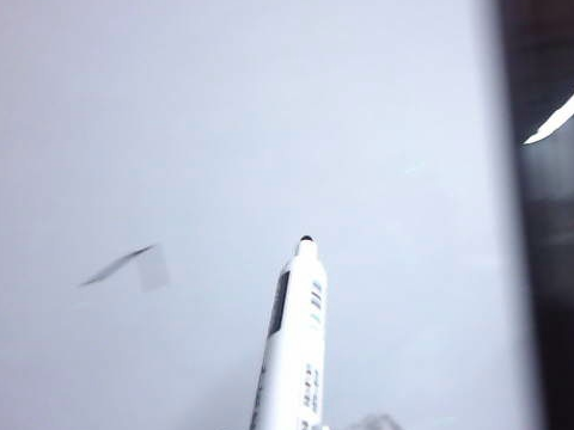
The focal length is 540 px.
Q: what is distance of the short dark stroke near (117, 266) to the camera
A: Approximately 0.363 meters
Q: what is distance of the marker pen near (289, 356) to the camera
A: Approximately 0.124 meters
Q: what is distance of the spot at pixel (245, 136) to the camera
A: Approximately 0.347 meters
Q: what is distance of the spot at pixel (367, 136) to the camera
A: Approximately 0.326 meters
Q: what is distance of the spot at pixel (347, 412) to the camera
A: Approximately 0.329 meters
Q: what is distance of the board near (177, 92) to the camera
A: Approximately 0.359 meters
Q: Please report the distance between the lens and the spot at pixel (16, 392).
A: Approximately 0.380 meters
